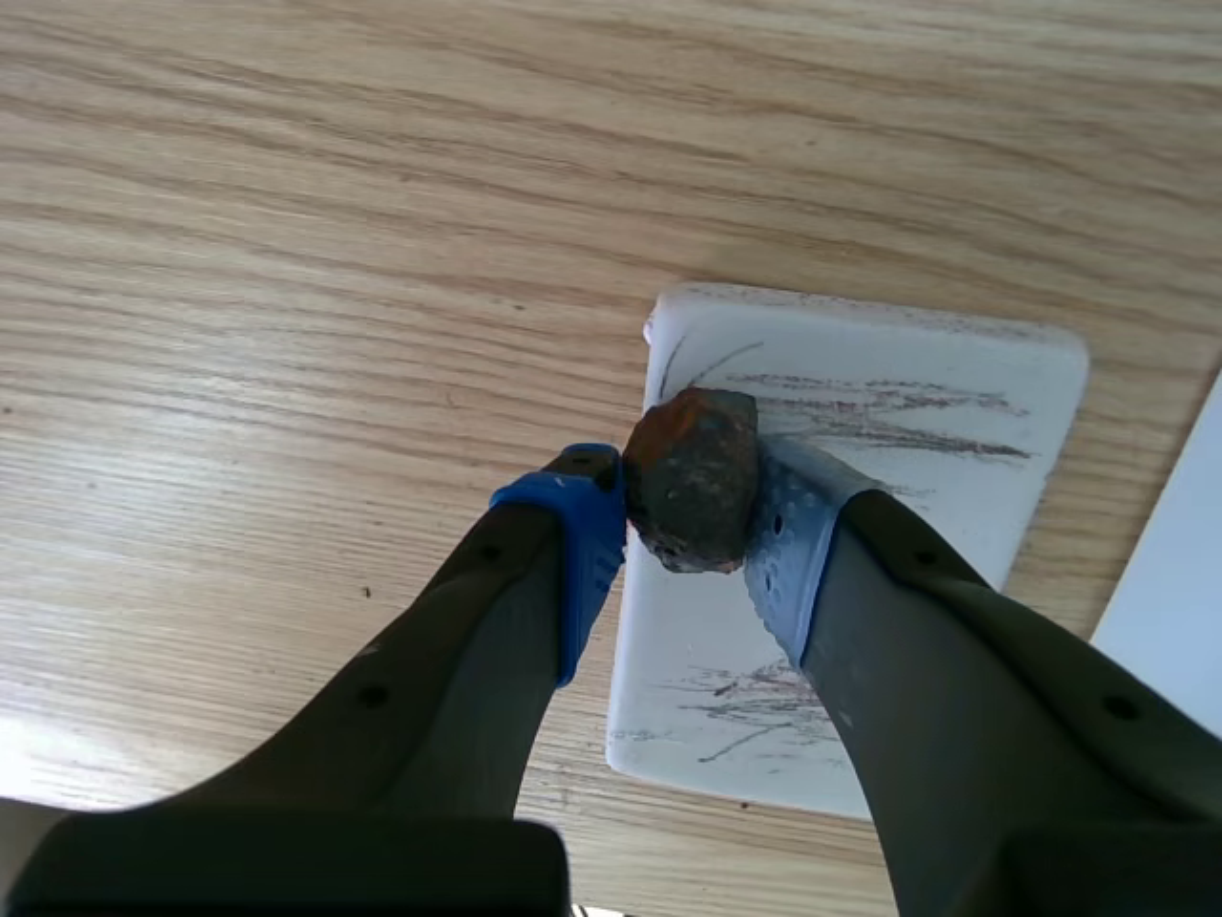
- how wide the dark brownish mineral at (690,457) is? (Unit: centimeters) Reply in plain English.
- 2.2 cm wide.
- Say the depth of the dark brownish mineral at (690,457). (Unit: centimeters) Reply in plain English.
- About 12.5 cm from the camera.
